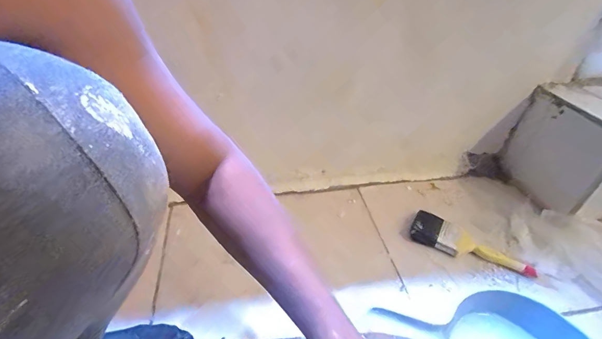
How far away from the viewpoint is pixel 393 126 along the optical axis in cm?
70.5

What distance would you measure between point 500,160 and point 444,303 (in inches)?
16.26

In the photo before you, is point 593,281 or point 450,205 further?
point 450,205

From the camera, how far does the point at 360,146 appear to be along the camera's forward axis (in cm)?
75.5

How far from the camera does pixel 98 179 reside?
0.134m

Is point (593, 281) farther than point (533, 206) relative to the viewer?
No

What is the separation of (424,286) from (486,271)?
0.125 m

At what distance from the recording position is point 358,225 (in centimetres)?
68.2

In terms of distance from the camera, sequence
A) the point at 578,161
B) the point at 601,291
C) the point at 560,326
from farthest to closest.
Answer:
the point at 578,161
the point at 601,291
the point at 560,326

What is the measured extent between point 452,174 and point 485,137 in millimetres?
115

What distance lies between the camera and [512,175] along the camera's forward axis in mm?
756

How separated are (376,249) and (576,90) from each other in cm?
53.9

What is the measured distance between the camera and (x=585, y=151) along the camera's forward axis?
625mm

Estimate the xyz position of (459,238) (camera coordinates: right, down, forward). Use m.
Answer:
(0.301, 0.131, 0.621)

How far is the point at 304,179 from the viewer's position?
2.428ft

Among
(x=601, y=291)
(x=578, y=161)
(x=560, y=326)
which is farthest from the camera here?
(x=578, y=161)

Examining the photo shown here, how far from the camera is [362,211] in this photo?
70.0 cm

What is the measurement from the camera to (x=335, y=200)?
2.383 ft

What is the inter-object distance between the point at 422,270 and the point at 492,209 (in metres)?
0.247

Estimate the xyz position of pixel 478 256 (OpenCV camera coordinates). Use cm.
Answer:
(32.6, 15.9, 59.8)

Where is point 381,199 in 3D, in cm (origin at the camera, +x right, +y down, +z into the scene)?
(18.1, 6.6, 72.7)

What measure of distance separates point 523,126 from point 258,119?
582mm
